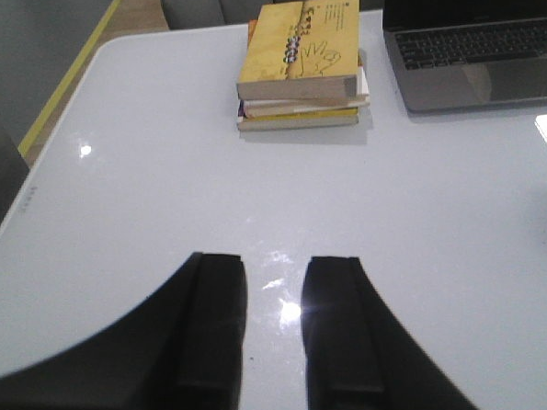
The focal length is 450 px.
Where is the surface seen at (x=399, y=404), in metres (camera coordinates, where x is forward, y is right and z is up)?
(0.068, 0.018, -0.029)

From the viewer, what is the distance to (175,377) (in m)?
0.077

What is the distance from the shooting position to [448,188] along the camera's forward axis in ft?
1.553

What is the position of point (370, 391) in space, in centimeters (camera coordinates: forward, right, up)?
(7.2, 1.5, -2.9)

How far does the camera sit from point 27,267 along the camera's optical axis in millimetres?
469

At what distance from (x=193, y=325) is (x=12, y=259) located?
18.35 inches

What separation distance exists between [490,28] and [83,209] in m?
0.617

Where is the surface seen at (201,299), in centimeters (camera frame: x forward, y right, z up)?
(9.7, -1.5, -2.0)

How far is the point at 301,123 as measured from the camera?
56.5 centimetres

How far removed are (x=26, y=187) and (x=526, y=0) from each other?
0.740 meters

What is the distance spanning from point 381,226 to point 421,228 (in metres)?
0.038

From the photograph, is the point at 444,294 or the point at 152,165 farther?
the point at 152,165

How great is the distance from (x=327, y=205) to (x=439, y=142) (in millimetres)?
161

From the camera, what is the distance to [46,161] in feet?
1.918

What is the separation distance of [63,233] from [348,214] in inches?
12.09

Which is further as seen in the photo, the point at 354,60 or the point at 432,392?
the point at 354,60

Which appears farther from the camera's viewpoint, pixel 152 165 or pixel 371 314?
pixel 152 165

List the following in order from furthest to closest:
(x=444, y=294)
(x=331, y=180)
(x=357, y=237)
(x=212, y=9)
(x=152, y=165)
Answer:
(x=212, y=9), (x=152, y=165), (x=331, y=180), (x=357, y=237), (x=444, y=294)

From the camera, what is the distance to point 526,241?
419mm

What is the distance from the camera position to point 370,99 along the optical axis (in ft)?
1.953

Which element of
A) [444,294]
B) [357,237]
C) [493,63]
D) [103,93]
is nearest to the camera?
[444,294]

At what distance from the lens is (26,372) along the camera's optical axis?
66 millimetres

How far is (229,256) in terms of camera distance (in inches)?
4.58
